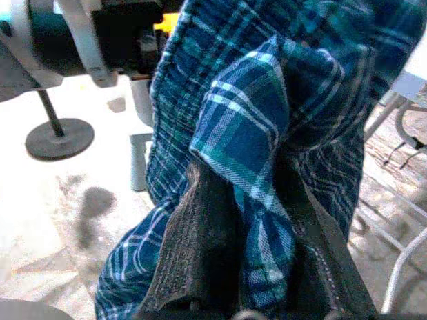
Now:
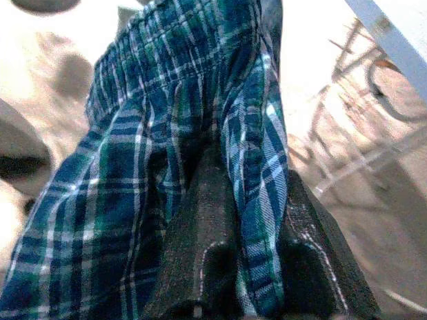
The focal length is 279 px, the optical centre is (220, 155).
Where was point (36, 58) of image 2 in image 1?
[58, 203]
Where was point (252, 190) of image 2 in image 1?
moved
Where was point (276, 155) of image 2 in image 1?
moved
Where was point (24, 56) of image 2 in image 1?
[46, 206]
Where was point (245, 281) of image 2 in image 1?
moved
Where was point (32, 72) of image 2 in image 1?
[55, 220]
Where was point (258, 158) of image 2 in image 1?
moved
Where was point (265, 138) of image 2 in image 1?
moved
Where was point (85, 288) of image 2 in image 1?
out of view
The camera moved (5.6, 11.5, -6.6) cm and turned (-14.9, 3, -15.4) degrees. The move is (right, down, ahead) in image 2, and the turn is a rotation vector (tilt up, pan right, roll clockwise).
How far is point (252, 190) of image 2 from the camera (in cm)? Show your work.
Same point in image 1: it moved, so can't triangulate
Depth ≈ 6.3 cm
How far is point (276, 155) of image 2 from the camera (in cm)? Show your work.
Same point in image 1: it moved, so can't triangulate
Depth ≈ 6.7 cm
